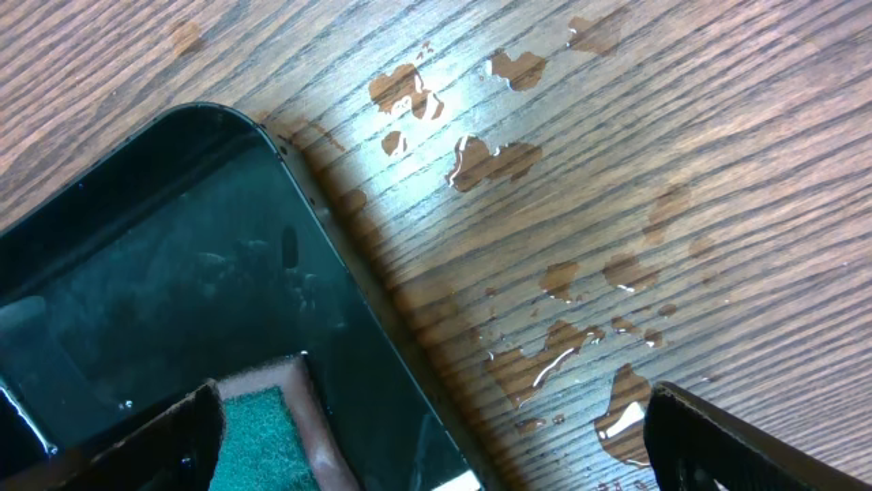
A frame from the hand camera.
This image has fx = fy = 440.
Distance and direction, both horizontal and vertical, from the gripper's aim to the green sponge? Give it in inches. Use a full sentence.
Along its own axes, the gripper should go toward the green sponge by 2.4 inches left and 2.5 inches down.
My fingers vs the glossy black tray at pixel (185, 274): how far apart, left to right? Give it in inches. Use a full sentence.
The sideways correction needed to align the end effector with the glossy black tray is 3.9 inches left.
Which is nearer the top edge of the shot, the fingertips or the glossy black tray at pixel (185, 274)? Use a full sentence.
The glossy black tray at pixel (185, 274) is closer to the top edge than the fingertips.
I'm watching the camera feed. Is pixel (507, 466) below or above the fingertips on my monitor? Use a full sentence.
Pixel (507, 466) appears below the fingertips in the picture.
